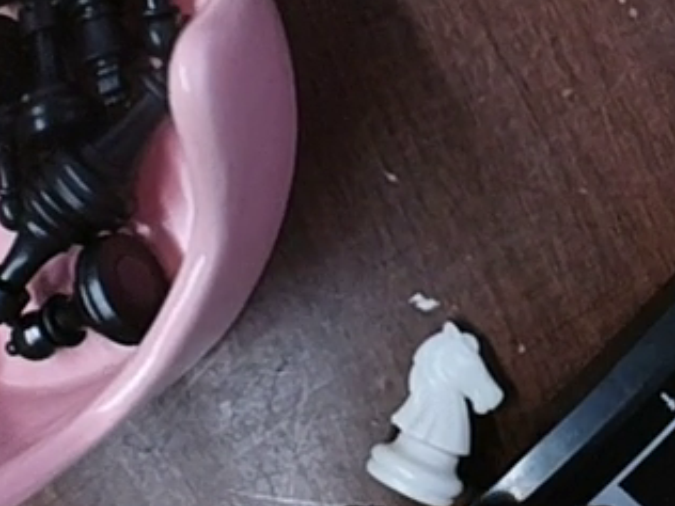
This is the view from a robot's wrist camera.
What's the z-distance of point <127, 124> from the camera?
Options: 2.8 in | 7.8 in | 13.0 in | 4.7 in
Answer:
4.7 in
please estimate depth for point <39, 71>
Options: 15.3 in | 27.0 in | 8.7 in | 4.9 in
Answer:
4.9 in
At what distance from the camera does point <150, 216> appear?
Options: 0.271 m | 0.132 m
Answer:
0.132 m
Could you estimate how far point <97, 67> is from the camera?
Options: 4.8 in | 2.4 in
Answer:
4.8 in
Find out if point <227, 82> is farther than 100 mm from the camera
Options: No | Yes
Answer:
No
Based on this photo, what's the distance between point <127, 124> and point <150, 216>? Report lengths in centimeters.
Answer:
1.9 cm
